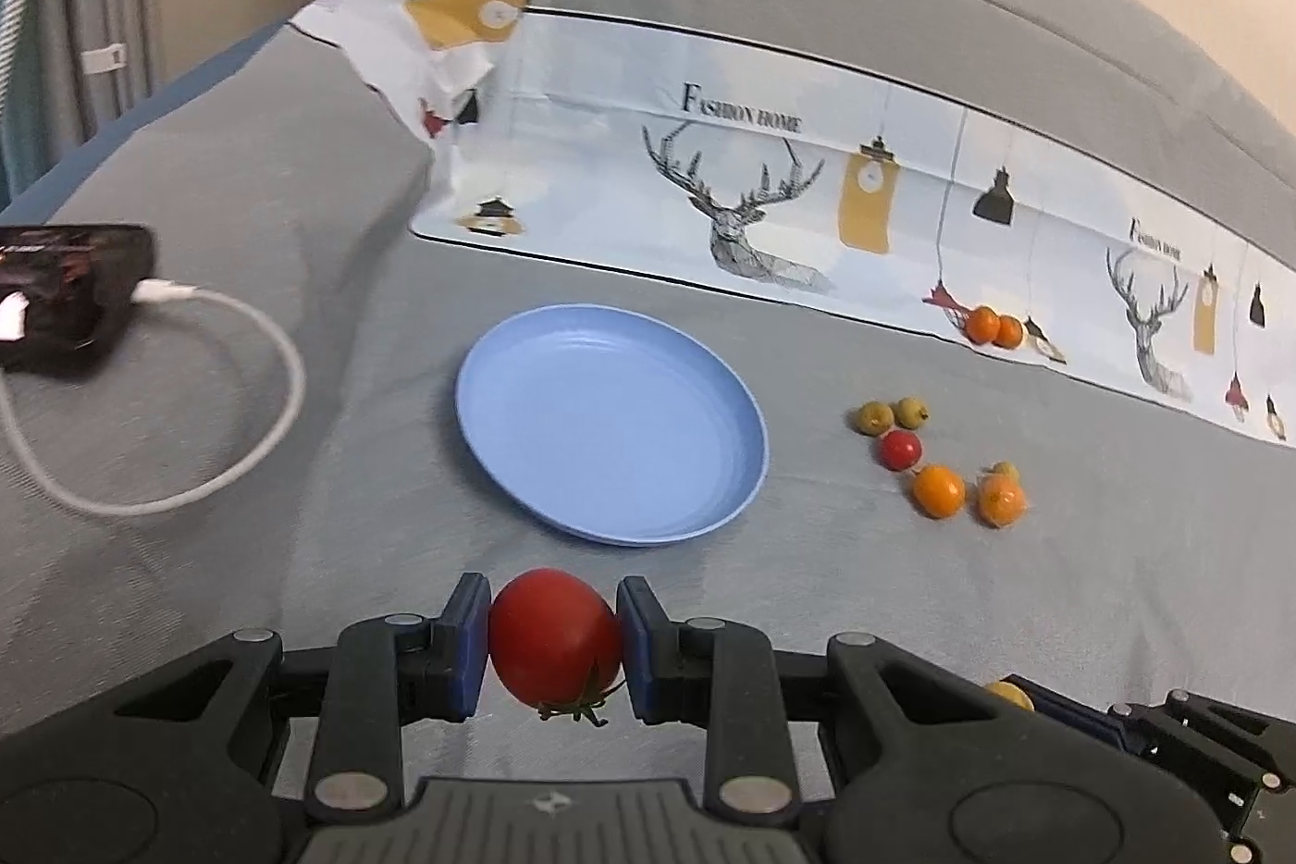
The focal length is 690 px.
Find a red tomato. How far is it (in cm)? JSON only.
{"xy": [554, 635], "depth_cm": 13.0}
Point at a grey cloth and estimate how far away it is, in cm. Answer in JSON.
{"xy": [225, 176], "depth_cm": 30.0}
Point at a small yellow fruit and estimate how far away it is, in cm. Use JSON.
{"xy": [872, 418], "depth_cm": 47.7}
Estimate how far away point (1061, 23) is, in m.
0.514
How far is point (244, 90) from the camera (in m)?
0.355
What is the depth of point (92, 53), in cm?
52.9
